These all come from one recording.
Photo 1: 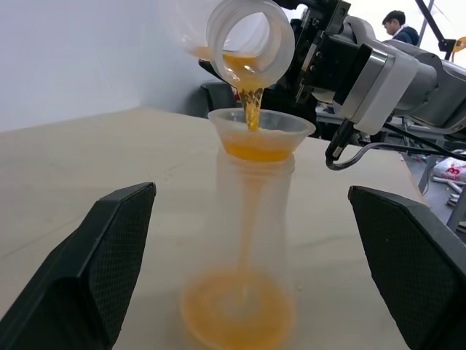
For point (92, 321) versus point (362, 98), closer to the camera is point (92, 321).
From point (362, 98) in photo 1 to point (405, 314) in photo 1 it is 15 cm.
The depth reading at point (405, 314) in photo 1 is 7 cm.
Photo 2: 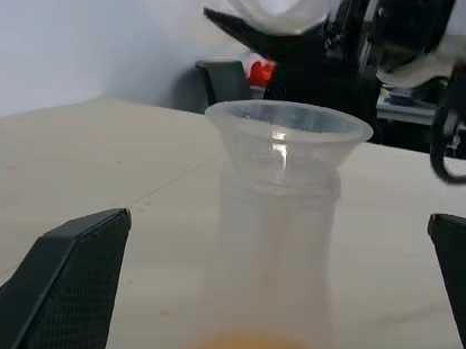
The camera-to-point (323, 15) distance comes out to 21 cm.
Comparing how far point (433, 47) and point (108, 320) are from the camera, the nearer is point (108, 320).
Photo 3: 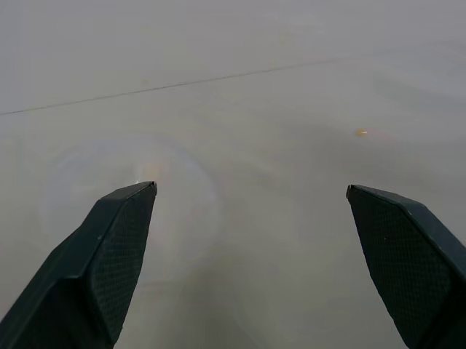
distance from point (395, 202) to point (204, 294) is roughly 8 cm
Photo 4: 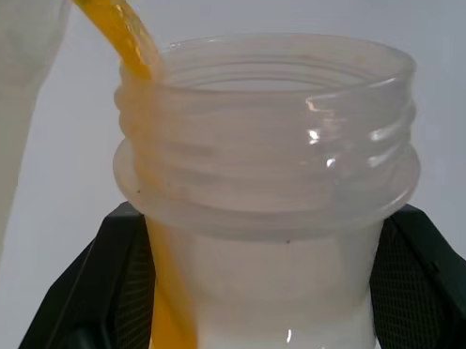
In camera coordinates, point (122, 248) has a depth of 7 cm.
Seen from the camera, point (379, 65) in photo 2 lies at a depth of 23 cm.
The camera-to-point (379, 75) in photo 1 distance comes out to 18 cm.
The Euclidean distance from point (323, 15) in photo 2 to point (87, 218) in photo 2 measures 16 cm.
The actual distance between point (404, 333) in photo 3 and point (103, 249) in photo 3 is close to 7 cm.
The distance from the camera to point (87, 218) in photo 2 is 9 cm.
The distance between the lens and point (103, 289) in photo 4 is 6 cm.
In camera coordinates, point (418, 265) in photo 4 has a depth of 7 cm.
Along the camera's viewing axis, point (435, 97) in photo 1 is 24 cm out.
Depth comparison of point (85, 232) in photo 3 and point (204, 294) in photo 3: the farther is point (204, 294) in photo 3.
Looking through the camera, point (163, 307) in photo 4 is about 8 cm away.
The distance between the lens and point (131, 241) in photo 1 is 8 cm.
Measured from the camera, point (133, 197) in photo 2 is 49 cm away.
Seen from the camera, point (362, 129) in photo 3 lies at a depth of 21 cm.
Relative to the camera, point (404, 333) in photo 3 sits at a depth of 7 cm.
